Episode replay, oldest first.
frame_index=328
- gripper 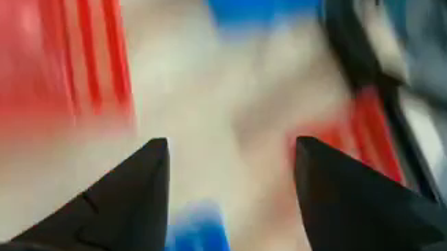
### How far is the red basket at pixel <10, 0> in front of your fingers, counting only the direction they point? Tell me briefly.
Around 0.202 meters to go.

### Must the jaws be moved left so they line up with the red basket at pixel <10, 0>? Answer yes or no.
yes

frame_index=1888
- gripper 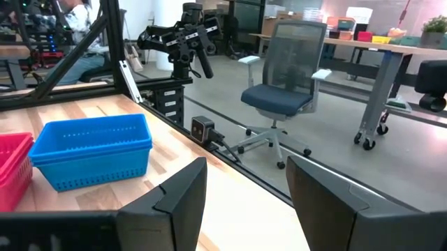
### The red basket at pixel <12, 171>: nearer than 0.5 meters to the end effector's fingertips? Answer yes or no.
yes

